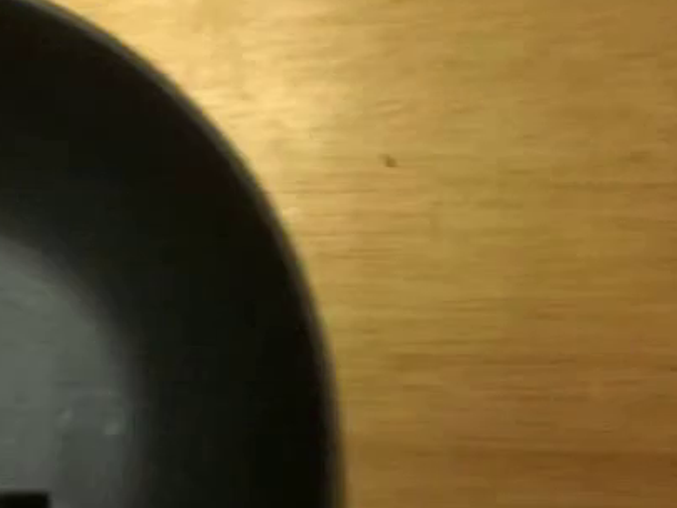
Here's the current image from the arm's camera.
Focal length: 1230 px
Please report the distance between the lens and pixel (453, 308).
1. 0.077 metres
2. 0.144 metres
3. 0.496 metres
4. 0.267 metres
4
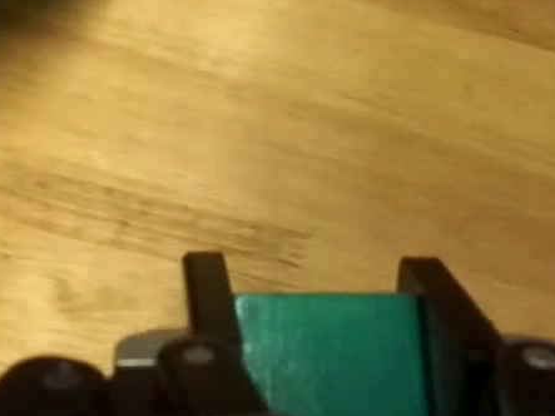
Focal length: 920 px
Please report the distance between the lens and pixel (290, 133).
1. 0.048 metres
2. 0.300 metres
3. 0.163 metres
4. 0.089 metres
2
